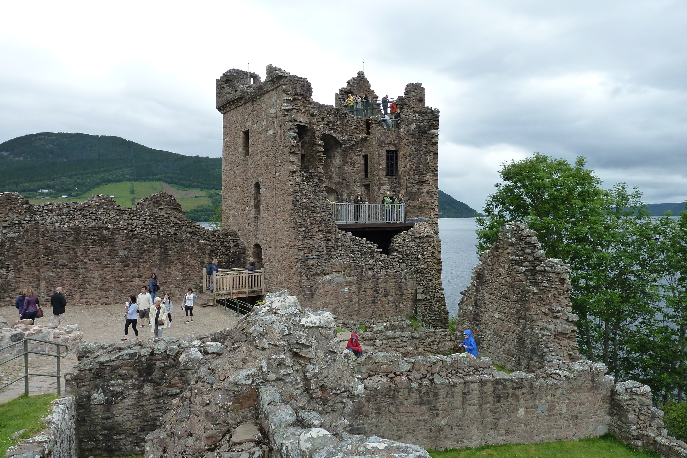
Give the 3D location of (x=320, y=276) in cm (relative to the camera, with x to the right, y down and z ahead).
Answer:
(-95, 194, 1702)

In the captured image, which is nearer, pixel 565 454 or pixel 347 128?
pixel 565 454

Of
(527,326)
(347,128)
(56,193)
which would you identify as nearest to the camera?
(527,326)

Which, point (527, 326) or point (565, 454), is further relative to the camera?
point (527, 326)

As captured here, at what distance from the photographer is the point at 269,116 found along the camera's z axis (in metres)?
18.5

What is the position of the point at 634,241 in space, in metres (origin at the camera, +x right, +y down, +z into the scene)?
(15.30, 0.67, 21.75)

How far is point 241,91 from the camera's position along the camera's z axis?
817 inches

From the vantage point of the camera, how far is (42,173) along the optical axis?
248 feet

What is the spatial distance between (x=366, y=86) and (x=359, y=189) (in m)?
7.29

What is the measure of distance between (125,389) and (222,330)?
6.98 ft

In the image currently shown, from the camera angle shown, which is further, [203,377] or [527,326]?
[527,326]

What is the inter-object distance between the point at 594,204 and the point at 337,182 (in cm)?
1373

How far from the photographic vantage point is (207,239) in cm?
2039

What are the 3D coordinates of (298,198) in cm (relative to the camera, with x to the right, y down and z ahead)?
(-183, -125, 1688)

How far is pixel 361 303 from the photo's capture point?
59.0 ft

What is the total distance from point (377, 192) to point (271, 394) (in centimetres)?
1846

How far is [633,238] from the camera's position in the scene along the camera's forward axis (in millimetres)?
23297

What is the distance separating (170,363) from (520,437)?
7278 mm

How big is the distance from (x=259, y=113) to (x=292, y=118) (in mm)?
2872

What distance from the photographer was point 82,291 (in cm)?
1773

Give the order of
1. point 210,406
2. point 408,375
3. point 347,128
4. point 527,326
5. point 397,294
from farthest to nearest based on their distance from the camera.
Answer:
point 347,128 → point 397,294 → point 527,326 → point 408,375 → point 210,406

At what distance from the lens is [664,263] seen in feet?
68.4

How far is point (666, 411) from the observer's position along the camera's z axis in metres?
16.2
